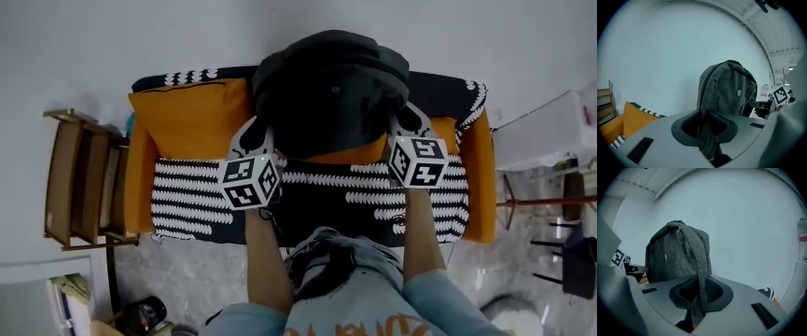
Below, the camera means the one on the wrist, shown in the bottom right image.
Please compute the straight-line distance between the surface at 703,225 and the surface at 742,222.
The Euclidean distance from the surface at 703,225 to the surface at 742,222 measures 32 centimeters.
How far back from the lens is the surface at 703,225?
The surface at 703,225 is at a depth of 40 centimeters.
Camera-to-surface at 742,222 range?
The camera sees the surface at 742,222 at a depth of 28 centimeters.
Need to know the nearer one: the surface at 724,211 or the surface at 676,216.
Between the surface at 724,211 and the surface at 676,216, the one that comes first in depth is the surface at 724,211.
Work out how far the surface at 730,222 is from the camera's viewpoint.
The camera sees the surface at 730,222 at a depth of 32 centimeters.
